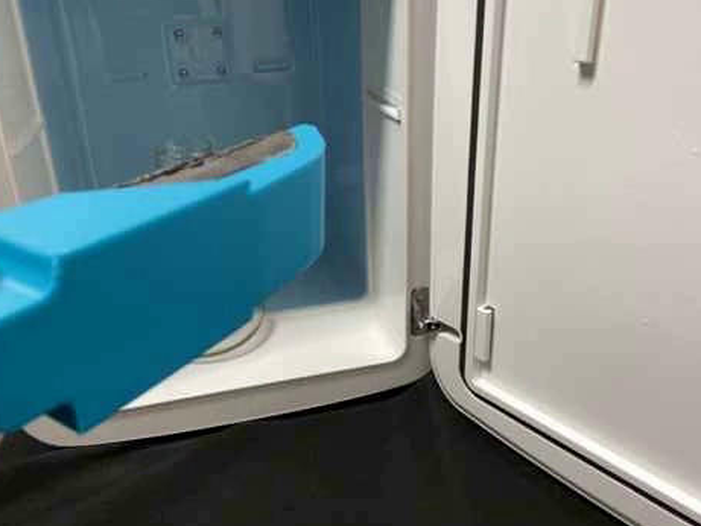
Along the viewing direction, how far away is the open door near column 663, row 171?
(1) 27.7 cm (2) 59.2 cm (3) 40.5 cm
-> (1)
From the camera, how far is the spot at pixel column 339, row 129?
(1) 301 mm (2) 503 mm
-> (2)
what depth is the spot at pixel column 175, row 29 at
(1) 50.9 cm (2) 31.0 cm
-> (1)
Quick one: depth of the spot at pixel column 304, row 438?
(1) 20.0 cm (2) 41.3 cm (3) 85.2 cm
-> (2)
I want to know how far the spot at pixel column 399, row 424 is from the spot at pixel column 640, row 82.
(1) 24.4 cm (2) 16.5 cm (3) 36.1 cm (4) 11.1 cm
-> (1)
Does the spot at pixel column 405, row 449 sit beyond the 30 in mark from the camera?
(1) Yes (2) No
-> (2)
